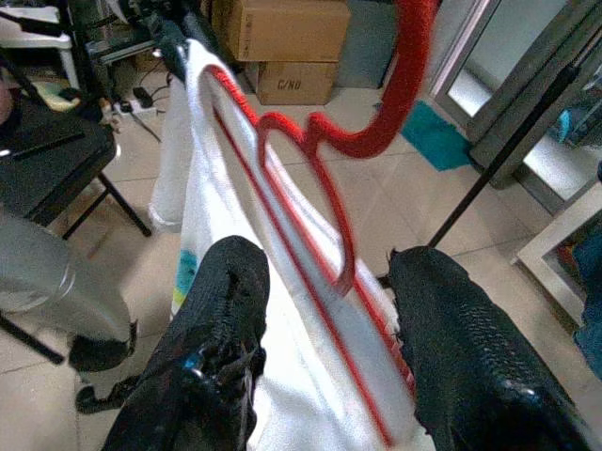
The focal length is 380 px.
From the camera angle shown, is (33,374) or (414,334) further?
(33,374)

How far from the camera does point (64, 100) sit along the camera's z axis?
1.13 m

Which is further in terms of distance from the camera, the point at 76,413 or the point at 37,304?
the point at 76,413

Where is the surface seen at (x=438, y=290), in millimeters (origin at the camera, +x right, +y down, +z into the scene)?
(28, 14, 75)

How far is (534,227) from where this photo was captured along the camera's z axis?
1403 mm

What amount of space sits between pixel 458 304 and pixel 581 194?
61.26 inches

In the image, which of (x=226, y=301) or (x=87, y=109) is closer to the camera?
(x=226, y=301)

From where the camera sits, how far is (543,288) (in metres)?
1.22

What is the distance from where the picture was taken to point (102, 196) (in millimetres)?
943

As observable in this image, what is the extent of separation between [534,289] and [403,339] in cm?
135.1

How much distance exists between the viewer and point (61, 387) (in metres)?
0.83

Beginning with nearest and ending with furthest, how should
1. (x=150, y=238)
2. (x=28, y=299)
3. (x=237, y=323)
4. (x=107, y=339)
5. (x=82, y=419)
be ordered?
(x=237, y=323)
(x=28, y=299)
(x=107, y=339)
(x=82, y=419)
(x=150, y=238)

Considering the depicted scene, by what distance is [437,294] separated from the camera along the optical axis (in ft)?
0.24

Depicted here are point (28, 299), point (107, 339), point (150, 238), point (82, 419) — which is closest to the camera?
point (28, 299)

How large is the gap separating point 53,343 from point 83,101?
2.305 feet

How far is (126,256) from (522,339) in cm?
109.1

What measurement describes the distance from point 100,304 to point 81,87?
106.2 cm

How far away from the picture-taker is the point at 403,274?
90 millimetres

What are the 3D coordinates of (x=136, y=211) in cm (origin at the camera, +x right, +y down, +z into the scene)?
(-48.6, -2.6, 112.4)

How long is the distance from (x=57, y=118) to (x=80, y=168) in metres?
0.17

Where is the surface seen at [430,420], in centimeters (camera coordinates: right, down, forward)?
(2.4, 3.7, 7.0)

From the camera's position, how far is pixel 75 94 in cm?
115.2

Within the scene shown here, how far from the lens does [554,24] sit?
1232mm
